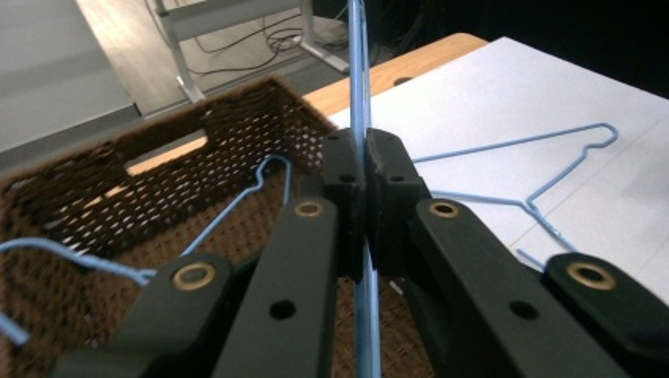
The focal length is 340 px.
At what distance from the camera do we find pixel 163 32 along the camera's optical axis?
1538 mm

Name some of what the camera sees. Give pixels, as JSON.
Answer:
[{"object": "flat hanger", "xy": [545, 169]}]

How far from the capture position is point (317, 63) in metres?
1.958

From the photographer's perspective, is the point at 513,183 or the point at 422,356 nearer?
the point at 422,356

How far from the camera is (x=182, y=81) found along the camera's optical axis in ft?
5.729

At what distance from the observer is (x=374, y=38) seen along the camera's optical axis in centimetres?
198.1

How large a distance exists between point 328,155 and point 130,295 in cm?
30.7

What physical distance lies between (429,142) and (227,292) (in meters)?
0.438

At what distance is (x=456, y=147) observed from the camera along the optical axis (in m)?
0.460

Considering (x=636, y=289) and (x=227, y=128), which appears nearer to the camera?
(x=636, y=289)

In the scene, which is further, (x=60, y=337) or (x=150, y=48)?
(x=150, y=48)

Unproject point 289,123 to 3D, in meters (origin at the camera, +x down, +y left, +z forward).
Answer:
(-0.073, 0.050, 0.381)

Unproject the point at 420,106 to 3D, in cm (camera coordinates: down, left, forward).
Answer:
(-12.7, -13.2, 52.5)

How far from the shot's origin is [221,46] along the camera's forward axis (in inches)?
83.36

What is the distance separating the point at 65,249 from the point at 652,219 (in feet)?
1.961

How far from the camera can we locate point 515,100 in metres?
0.530

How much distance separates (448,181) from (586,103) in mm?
294

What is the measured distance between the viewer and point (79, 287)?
31.2 cm
